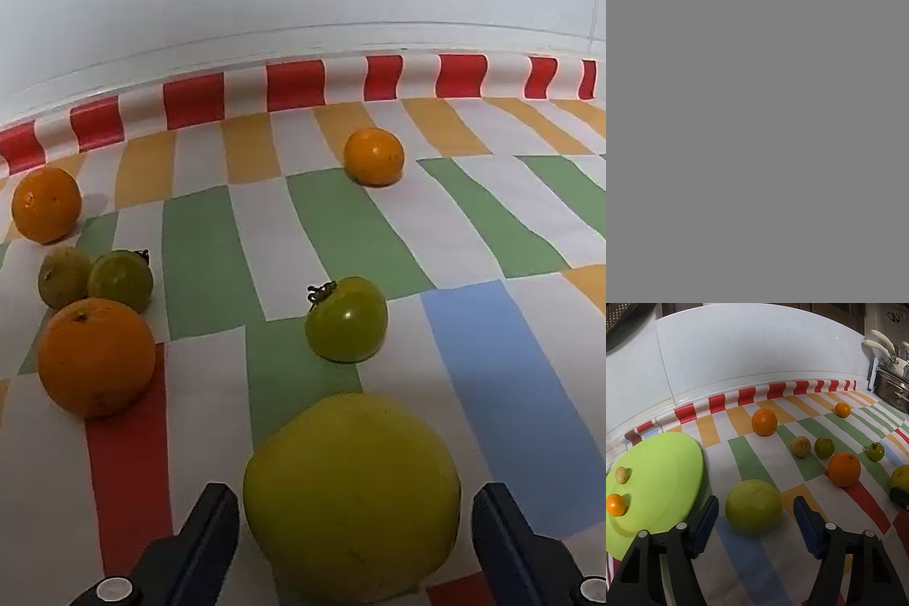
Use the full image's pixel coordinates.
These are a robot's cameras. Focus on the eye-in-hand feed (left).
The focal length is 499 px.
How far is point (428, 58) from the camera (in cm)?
33.3
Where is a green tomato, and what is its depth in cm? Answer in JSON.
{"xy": [346, 319], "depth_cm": 16.3}
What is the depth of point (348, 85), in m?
0.336
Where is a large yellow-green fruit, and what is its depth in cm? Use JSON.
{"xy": [352, 497], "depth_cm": 9.6}
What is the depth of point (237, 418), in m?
0.159
